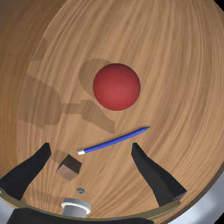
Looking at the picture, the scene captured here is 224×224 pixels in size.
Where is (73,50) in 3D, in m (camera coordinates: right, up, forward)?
(-0.057, 0.098, 0.130)

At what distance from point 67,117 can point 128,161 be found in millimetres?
135

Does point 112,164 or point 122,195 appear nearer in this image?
point 112,164

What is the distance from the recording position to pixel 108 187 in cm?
18.5

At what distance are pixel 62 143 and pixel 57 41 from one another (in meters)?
0.18

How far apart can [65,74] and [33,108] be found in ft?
0.28

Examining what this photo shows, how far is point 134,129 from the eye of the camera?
0.525 ft

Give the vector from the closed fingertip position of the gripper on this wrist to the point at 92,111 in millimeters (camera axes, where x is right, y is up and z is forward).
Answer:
(-4, 48, 37)

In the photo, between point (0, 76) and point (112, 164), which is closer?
point (112, 164)

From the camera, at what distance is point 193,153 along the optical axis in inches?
7.36

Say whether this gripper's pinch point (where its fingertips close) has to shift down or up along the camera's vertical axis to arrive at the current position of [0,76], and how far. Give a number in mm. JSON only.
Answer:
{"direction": "up", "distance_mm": 513}

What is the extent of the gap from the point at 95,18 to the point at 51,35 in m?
0.09

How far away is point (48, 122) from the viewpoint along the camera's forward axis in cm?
14.8

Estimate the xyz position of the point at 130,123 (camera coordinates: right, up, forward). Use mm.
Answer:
(29, -18, 158)

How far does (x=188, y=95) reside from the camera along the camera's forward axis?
6.18 inches

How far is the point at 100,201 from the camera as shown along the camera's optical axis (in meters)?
0.20

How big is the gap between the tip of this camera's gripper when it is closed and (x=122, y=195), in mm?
194

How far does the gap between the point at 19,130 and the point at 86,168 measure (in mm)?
165

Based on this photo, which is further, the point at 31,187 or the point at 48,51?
the point at 31,187

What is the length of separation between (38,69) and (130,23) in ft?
0.59

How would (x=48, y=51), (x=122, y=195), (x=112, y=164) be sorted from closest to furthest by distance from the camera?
1. (x=48, y=51)
2. (x=112, y=164)
3. (x=122, y=195)

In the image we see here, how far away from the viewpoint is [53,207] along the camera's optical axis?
8.17 inches

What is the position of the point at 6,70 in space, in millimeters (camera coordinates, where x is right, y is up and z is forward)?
(-1213, 501, 624)

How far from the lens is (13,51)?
0.59 metres

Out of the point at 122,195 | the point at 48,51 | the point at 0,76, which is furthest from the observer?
the point at 0,76

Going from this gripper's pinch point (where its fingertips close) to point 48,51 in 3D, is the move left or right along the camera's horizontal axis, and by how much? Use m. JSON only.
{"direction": "left", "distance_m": 0.078}

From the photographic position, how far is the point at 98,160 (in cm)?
16.8
